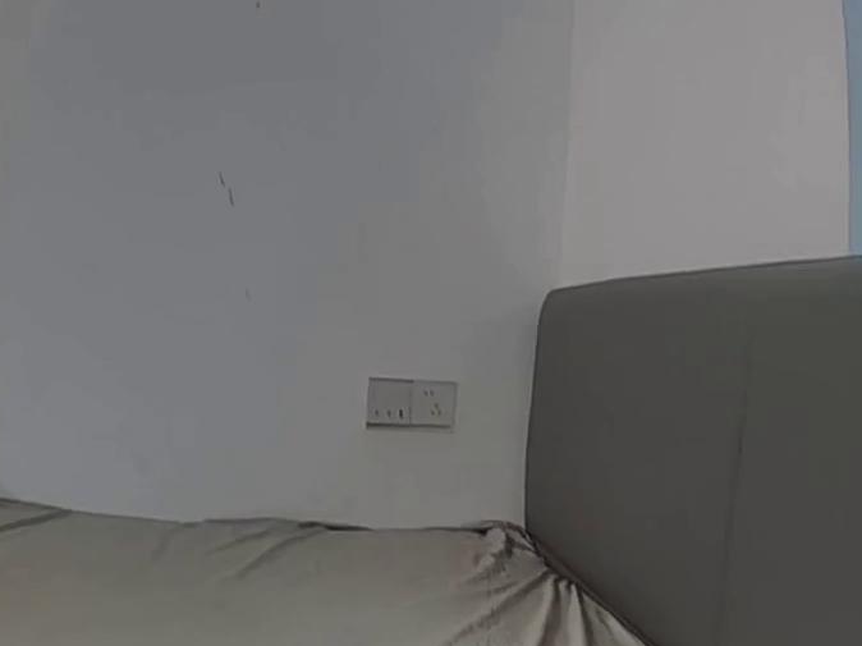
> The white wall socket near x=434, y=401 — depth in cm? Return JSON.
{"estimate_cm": 145.8}
